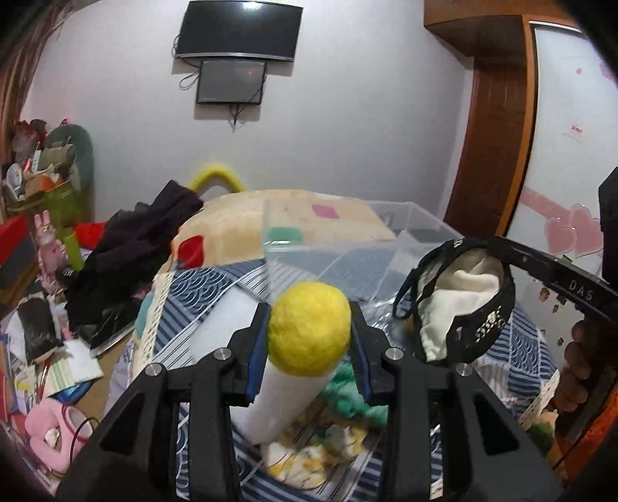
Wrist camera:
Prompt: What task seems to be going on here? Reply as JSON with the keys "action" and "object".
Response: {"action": "holding in the gripper", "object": "yellow ball"}

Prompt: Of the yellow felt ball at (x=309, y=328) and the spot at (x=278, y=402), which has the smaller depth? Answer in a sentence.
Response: It's the yellow felt ball.

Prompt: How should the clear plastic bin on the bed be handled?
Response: Grip it by the rim and lift gently.

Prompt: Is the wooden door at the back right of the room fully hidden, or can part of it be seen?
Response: Part of the wooden door can be seen.

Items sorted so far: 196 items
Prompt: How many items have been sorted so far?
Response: So far, 196 items have been sorted.

